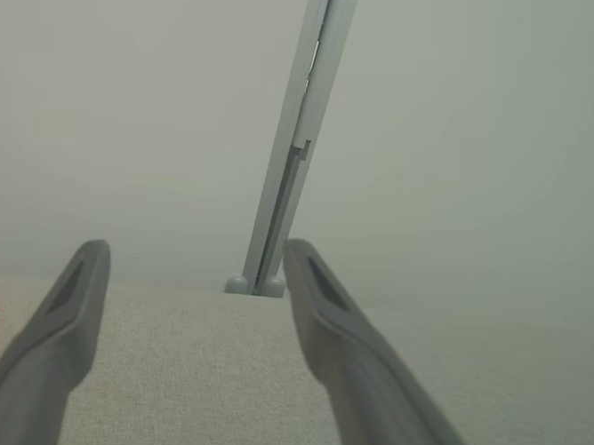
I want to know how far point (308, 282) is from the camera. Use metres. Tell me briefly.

Its depth is about 0.09 metres.

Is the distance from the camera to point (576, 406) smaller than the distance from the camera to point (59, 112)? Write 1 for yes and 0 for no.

1

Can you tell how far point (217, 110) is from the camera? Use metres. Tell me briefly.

It's roughly 0.65 metres from the lens.

